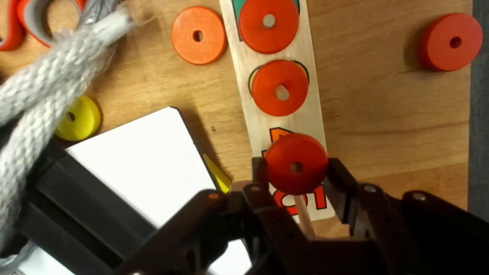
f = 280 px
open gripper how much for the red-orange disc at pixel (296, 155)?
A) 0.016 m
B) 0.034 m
B
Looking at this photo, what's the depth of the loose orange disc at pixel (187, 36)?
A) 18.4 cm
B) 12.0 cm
A
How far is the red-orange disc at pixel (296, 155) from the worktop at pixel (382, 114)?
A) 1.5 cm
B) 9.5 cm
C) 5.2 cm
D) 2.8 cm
B
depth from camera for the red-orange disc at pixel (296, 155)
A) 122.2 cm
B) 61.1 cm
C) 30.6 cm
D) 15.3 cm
D
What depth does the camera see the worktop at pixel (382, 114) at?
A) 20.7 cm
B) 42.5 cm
A
